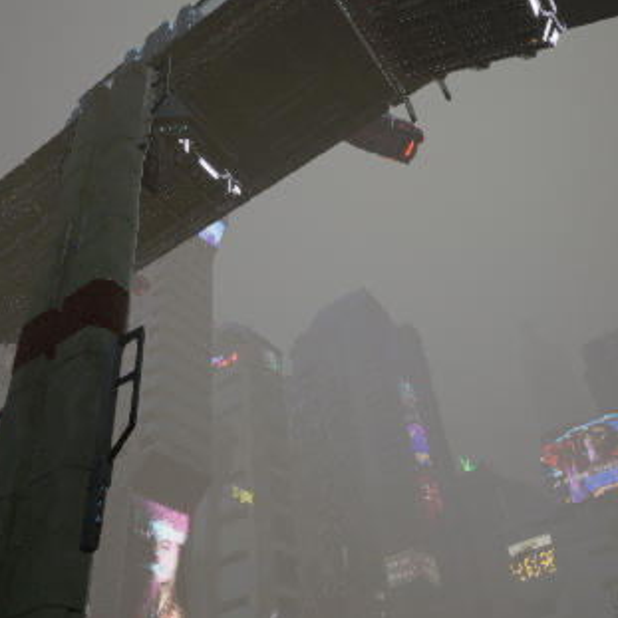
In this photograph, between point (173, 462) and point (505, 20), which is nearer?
point (505, 20)

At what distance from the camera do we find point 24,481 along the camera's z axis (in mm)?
9590

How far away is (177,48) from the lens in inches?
758

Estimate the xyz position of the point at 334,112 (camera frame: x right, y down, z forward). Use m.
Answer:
(0.86, -6.34, 20.43)

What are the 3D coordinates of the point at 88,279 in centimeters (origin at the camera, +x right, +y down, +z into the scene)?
(-390, -54, 1146)

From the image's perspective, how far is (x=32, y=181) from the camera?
2181cm

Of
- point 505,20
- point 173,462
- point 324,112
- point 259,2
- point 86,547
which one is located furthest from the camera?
point 173,462

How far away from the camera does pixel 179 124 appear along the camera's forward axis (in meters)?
18.6

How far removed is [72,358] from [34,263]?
13.6 meters

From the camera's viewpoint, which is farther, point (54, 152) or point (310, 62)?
point (54, 152)

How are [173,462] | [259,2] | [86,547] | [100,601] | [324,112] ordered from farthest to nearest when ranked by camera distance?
[173,462], [100,601], [324,112], [259,2], [86,547]

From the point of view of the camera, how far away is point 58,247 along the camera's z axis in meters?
13.0

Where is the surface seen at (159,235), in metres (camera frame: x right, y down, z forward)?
(-5.06, -2.53, 21.95)

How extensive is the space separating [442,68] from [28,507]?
14.8 m

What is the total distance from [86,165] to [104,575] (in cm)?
5410

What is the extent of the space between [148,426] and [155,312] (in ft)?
53.9

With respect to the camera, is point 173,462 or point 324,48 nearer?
point 324,48

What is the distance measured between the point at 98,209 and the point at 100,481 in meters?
6.12

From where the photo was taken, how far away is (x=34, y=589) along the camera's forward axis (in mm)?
7942

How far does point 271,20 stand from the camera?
18103 mm

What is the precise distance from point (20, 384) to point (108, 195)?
416cm

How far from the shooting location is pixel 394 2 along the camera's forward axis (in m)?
16.4

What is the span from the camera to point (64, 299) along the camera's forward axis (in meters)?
11.5
